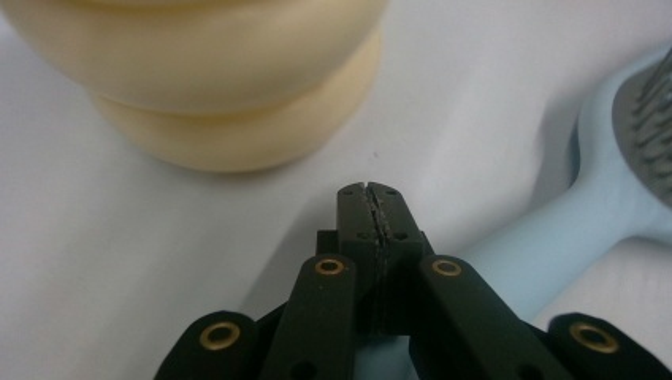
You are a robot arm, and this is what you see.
Give me the depth of the spot at pixel column 130, row 203. Answer in millimeters.
Answer: ~115 mm
Camera distance of the spot at pixel column 246, row 260? Answer in millimeters.
Answer: ~109 mm
At what distance from the camera does the spot at pixel column 577, row 167 appear? Answer in millimeters.
Answer: ~127 mm
